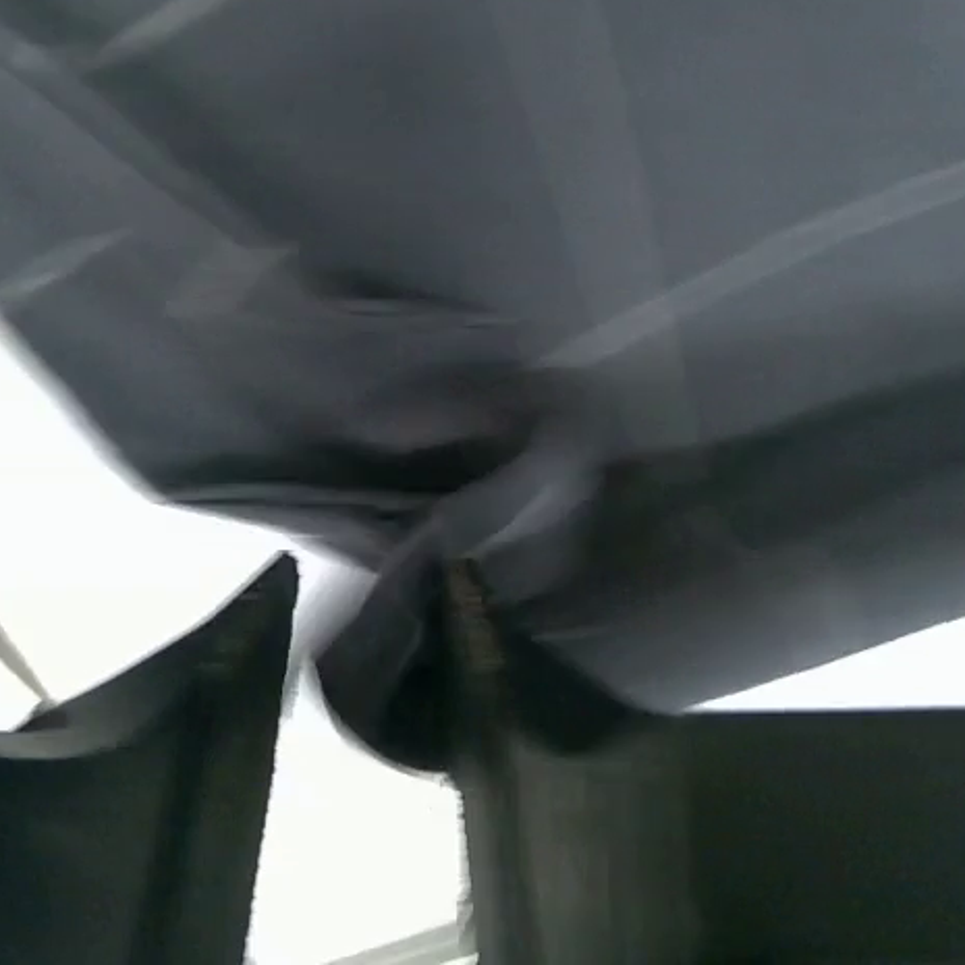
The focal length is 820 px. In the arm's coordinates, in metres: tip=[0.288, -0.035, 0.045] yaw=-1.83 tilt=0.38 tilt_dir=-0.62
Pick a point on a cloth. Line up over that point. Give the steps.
Cloth: pixel (609, 216)
Where the gripper would land: (351, 478)
Gap right in the image ≈ 0.051 m
Gap up in the image ≈ 0.055 m
Image right, in the arm's axes = (cos(yaw), sin(yaw)) = (cos(-1.83), sin(-1.83)) = (-0.256, -0.967)
Image up, in the arm's axes = (-sin(yaw), cos(yaw)) = (0.967, -0.256)
Move = gap right · image right + gap up · image up = 0.051 · (-0.256, -0.967) + 0.055 · (0.967, -0.256) = (0.040, -0.063) m
New position = tip + move = (0.288, -0.035) + (0.040, -0.063) = (0.328, -0.098) m
Distance to move = √(0.040² + (-0.063)²) = 0.075 m
Lined up already (within 0.02 m)? 0.075 ≥ 0.02, so no
